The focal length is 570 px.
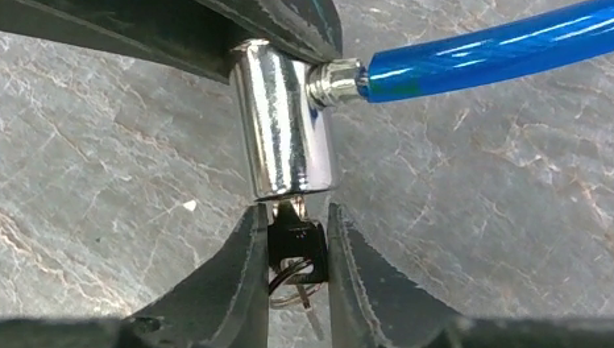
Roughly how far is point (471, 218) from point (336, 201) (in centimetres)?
5.4

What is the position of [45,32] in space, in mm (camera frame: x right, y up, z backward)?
(-58, 31, -124)

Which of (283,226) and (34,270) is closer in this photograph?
(283,226)

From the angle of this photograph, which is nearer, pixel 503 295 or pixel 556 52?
pixel 556 52

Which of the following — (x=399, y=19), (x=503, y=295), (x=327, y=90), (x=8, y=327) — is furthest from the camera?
(x=399, y=19)

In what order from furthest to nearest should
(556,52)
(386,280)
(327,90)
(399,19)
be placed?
(399,19)
(327,90)
(556,52)
(386,280)

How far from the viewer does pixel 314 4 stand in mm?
132

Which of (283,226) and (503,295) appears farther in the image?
(503,295)

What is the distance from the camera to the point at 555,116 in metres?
0.244

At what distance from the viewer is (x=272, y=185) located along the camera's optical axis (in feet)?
0.444

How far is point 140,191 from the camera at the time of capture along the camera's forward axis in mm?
228

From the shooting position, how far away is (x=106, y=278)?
215 mm

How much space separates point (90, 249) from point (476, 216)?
0.495ft

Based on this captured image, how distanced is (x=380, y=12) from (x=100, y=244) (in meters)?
0.159

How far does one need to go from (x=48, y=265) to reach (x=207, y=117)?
0.277ft

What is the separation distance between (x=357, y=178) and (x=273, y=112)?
102 mm

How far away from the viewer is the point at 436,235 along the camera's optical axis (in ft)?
0.732

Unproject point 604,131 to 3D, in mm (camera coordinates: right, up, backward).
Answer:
(127, 18, -242)

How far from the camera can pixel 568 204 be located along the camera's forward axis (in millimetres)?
229

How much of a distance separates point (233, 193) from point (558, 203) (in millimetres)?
130

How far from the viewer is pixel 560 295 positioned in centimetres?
21.5

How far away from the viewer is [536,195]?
23.0cm

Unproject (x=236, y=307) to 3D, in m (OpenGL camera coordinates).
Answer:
(-0.010, -0.019, -0.083)
